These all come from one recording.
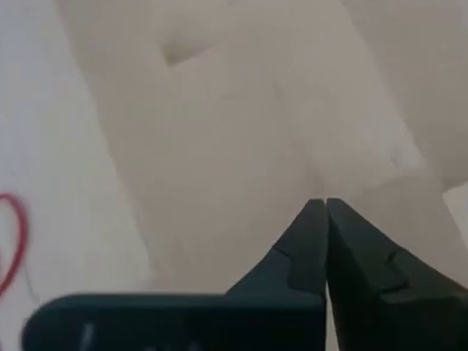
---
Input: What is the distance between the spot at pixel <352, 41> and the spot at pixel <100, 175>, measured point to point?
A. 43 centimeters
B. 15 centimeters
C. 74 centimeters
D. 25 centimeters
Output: B.
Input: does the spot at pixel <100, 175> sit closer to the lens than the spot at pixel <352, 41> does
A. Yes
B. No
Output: B.
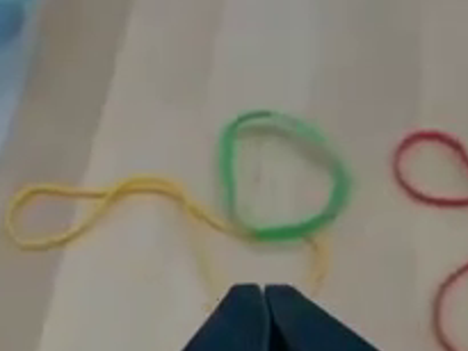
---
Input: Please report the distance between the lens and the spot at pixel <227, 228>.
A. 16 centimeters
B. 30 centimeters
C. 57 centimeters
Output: B.
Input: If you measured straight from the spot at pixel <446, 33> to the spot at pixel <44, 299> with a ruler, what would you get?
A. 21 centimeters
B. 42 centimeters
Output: A.
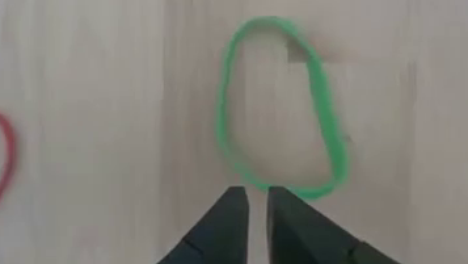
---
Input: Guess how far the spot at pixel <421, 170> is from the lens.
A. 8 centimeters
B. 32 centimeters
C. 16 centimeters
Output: C.
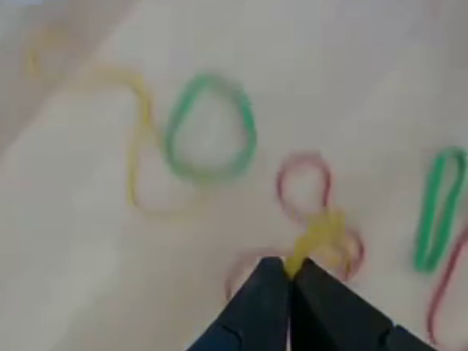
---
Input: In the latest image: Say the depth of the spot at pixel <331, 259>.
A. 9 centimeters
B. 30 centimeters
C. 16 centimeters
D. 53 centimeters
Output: B.
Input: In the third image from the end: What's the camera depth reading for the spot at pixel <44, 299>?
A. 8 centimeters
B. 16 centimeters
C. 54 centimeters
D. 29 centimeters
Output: D.
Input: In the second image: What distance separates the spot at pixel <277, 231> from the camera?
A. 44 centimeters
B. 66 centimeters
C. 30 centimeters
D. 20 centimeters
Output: C.
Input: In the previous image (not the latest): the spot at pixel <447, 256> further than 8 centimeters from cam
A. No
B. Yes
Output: B.
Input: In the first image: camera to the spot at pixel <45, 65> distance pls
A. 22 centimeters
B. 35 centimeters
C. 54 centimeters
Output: A.
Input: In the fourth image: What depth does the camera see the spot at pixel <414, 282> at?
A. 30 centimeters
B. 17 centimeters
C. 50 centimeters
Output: A.
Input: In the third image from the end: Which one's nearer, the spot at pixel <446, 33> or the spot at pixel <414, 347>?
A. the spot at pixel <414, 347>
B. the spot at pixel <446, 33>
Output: A.
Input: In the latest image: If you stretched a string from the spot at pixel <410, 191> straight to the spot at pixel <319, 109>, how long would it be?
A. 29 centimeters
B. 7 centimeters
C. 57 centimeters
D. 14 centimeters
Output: B.
